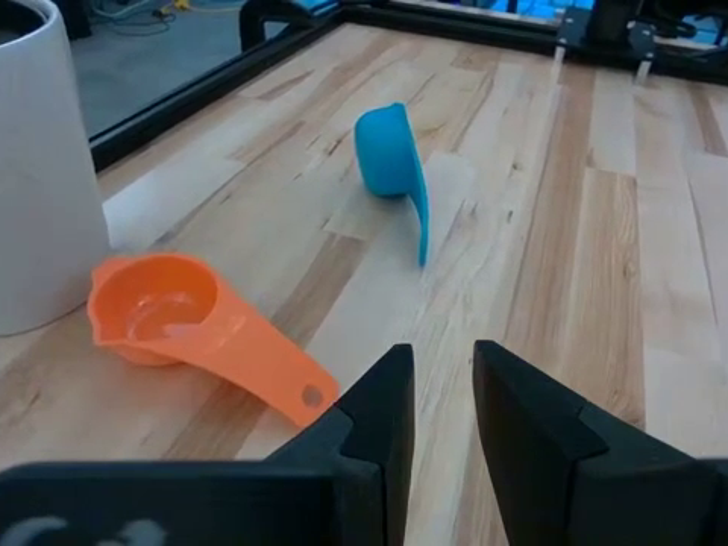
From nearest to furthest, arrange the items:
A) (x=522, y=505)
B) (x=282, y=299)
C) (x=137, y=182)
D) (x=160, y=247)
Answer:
1. (x=522, y=505)
2. (x=282, y=299)
3. (x=160, y=247)
4. (x=137, y=182)

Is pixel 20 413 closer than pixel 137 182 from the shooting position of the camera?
Yes

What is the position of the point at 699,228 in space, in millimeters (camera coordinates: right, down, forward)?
(257, -34, 356)

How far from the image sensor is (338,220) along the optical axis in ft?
1.16

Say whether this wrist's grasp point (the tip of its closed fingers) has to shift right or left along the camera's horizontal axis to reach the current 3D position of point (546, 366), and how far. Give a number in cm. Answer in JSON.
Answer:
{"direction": "right", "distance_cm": 8.1}

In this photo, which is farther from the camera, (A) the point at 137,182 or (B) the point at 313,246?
(A) the point at 137,182

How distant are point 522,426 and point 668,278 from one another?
30.0 cm

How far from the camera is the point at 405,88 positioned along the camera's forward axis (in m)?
0.54

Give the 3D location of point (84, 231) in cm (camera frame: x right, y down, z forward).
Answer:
(-15.2, -2.3, 27.8)

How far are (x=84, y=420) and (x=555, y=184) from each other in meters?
0.36

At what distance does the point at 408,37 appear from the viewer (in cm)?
68.5

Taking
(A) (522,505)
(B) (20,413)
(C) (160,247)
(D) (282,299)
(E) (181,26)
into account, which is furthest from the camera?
(E) (181,26)

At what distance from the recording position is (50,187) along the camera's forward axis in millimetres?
246

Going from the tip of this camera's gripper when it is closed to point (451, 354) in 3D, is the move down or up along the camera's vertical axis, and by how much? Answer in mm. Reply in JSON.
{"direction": "down", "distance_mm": 24}

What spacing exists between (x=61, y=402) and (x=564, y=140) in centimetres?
44.4

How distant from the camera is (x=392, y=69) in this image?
1.929ft

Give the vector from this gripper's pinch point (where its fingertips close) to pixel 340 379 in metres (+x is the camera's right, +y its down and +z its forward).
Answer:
(-0.029, 0.034, 0.144)

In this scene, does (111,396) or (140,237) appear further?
(140,237)

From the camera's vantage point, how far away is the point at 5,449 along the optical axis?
22.4cm

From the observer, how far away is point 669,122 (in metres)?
0.50

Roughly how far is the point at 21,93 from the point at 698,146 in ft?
1.76

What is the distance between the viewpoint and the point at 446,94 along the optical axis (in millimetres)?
534

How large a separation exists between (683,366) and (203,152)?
38.3cm

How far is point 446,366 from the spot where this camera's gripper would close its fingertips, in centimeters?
15.5

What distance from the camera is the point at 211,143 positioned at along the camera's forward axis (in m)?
0.43

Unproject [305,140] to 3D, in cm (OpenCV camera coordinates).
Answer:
(-5.1, -11.8, 44.4)

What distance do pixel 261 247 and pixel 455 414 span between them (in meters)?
0.17
